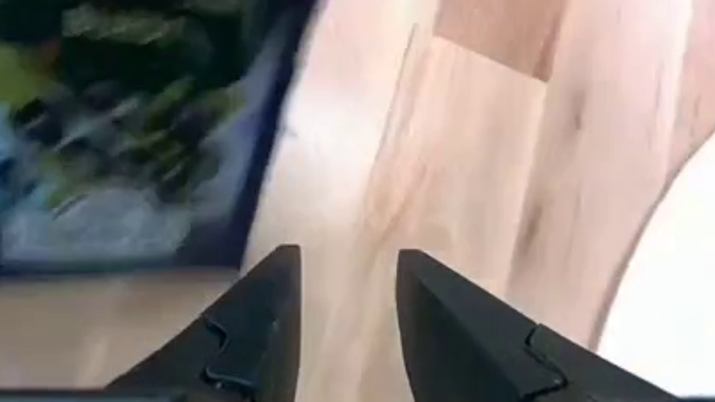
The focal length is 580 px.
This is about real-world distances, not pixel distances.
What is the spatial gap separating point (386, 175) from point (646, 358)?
0.287ft

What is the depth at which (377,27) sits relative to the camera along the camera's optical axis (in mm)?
150

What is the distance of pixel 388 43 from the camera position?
0.495 ft

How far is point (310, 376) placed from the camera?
134 millimetres

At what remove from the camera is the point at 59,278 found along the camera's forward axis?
0.12 meters

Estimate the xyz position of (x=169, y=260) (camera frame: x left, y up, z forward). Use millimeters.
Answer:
(42, -13, 125)

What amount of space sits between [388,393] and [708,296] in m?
0.10

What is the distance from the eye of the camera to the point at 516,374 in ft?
0.21

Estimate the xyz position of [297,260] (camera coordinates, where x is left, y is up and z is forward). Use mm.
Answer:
(10, -10, 98)

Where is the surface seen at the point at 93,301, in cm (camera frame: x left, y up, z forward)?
(5.7, -2.2, 12.0)

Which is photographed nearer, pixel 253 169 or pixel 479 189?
pixel 253 169

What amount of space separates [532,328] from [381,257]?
0.229 ft

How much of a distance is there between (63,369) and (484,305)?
88 mm

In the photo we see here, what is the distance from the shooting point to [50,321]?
11.6 centimetres

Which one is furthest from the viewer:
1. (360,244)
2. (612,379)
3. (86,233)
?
(360,244)

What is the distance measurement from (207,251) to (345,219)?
34 millimetres

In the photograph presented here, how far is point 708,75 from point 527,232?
3.35 inches

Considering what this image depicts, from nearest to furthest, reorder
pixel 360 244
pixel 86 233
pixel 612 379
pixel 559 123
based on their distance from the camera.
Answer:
1. pixel 612 379
2. pixel 86 233
3. pixel 360 244
4. pixel 559 123

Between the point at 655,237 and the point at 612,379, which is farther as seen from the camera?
the point at 655,237

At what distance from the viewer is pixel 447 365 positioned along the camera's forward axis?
0.08 m

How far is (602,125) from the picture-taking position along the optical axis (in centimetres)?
17.0

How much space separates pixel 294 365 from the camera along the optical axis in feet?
0.30
